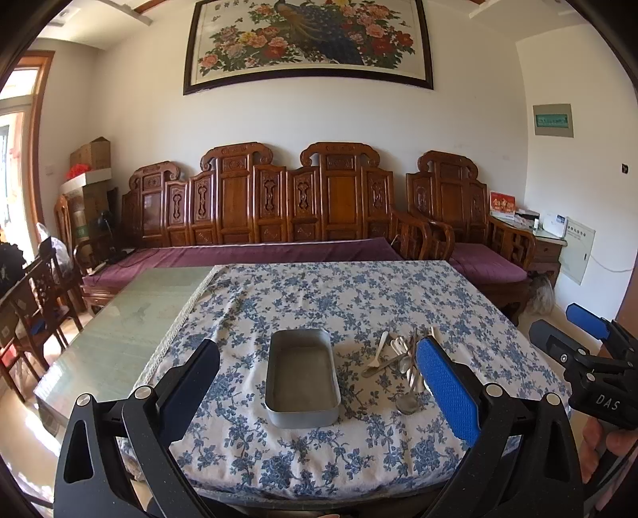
the depth at the surface at 339,89 (m)? No need to be exact. Reply in plain English.
=> The depth is 1.3 m.
Estimate the distance between the camera and the surface at 268,463. I need it in m. No need to be exact. Reply in plain English.
=> Somewhere near 0.3 m.
Checking: how far is the surface at 411,224 from the surface at 432,176 (m)? No need to be exact. Reply in plain English.
=> The distance is about 0.6 m.
How much distance lies between the surface at 488,324 and the surface at 339,89, point to point (m)? No need to be exact. Reply in plain English.
=> Straight line: 1.6 m.
Could you estimate how far the surface at 411,224 is from the camera (m)? No need to be exact. Reply in plain English.
=> The surface at 411,224 sits about 1.2 m away.
Which has the larger depth value, the surface at 488,324 or the surface at 155,176? Reply in plain English.
=> Probably the surface at 155,176.
Quick sanity check: the surface at 317,159 more than 0.7 m out from the camera?
=> Yes.
Any idea how far the surface at 268,463 is from the surface at 317,159 (m)? No need to be exact. Reply in plain English.
=> About 1.6 m apart.
